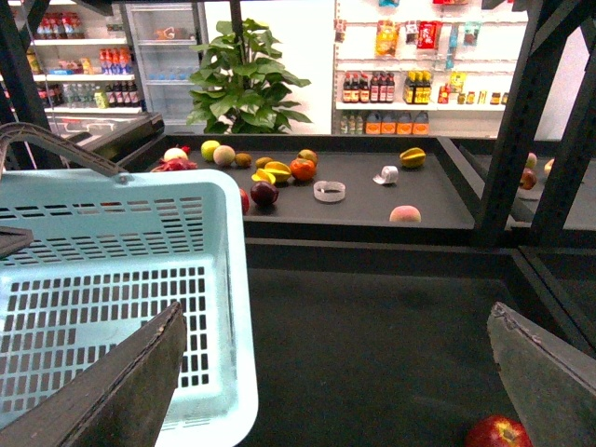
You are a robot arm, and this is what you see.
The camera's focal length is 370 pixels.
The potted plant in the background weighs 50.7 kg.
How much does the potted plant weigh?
50.7 kg
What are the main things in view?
A basket, fruit, a plant, bottles, shelves and a dark counter
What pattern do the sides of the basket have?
The sides are covered in rows of small slots.
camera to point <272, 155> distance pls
I'd say 1.47 m.
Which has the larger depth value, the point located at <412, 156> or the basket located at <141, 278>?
That would be the point located at <412, 156>.
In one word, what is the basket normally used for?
Carrying
